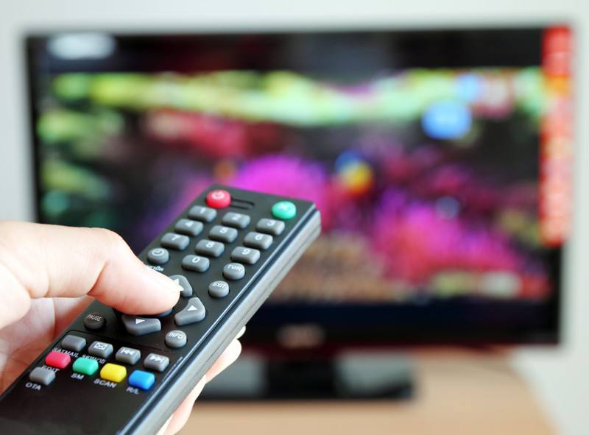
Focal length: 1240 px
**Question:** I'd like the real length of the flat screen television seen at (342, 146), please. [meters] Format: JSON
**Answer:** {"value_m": 0.74}

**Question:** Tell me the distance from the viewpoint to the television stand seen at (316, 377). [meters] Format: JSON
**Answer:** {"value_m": 1.74}

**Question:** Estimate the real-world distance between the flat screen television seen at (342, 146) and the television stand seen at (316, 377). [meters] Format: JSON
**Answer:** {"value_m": 0.33}

